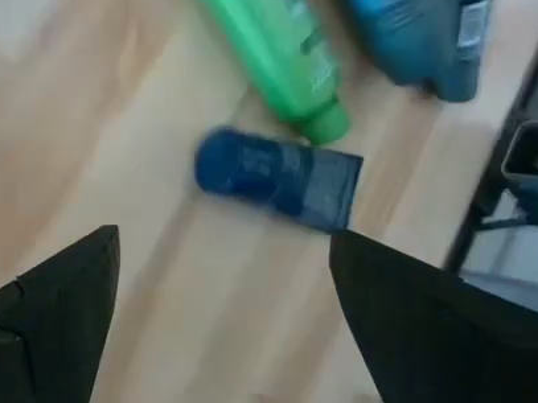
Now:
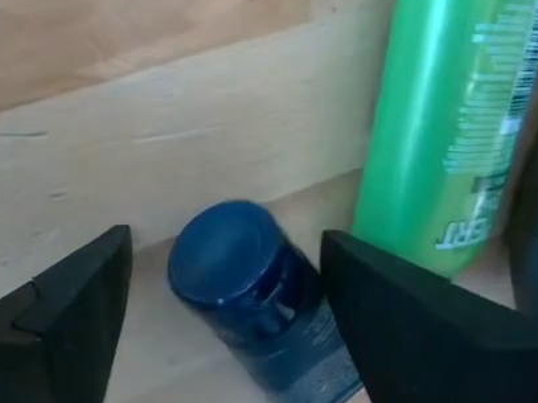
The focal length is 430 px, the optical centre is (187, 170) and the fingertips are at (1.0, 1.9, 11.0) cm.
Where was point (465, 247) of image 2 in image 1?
[328, 78]
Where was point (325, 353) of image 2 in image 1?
[308, 177]
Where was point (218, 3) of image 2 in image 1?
[124, 66]
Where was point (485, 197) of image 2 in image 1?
[317, 47]
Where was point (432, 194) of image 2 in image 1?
[291, 67]
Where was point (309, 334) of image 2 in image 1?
[289, 171]
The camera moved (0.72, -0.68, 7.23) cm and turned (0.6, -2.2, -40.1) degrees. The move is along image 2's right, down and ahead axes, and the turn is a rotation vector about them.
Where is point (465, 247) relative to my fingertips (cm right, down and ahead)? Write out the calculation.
Match in image 1: (328, 78)
Lens distortion: small
Corrected for the turn = (328, 78) rotated by (-0.6, 2.2, 40.1) degrees = (370, 201)
Disparity in x = 370 - 465 = -95 px
Pixels from centre = 370 - 187 = 183 px
Depth = (focal length * move right - pixels from centre * move ahead) / disparity = (430 * 0.72 - 183 * 7.23) / (-95) = (309.6 - 1323.09) / (-95) = -1013.49 / (-95) = 10.7 cm
Right of the camera = (x - centre x) * depth / focal length = (465 - 187) * 10.7 / 430 = 6.9 cm
Down from the camera = (y - centre y) * depth / focal length = (247 - 170) * 10.7 / 430 = 1.9 cm
Offset = (right, down, depth) - fingertips = (6.9, 1.9, 10.7) - (1.0, 1.9, 11.0) = (5.9, 0.0, -0.3) cm
Is that point where the fingertips would close? no
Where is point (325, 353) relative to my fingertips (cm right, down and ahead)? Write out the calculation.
Match in image 1: (308, 177)
Lens distortion: small
Corrected for the turn = (308, 177) rotated by (-0.6, 2.2, 40.1) degrees = (290, 264)
Disparity in y = 264 - 353 = -89 px
Pixels from centre = 264 - 170 = 94 px
Depth = (focal length * move down - pixels from centre * move ahead) / disparity = (430 * (-0.68) - 94 * 7.23) / (-89) = (-292.4 - 679.62) / (-89) = -972.02 / (-89) = 10.9 cm
Right of the camera = (x - centre x) * depth / focal length = (325 - 187) * 10.9 / 430 = 3.5 cm
Down from the camera = (y - centre y) * depth / focal length = (353 - 170) * 10.9 / 430 = 4.6 cm
Offset = (right, down, depth) - fingertips = (3.5, 4.6, 10.9) - (1.0, 1.9, 11.0) = (2.5, 2.7, -0.1) cm
Is that point where the fingertips would close? no
